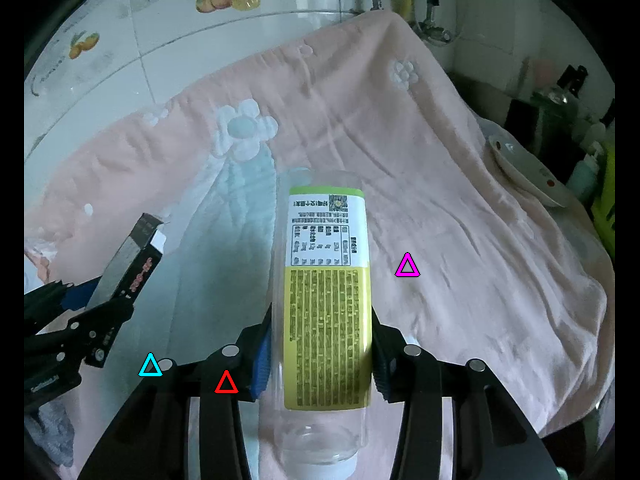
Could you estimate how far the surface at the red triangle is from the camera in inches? 2.4
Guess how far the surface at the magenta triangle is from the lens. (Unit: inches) 7.0
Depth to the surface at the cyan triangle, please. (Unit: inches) 5.4
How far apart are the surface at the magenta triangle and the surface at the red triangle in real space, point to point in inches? 6.3
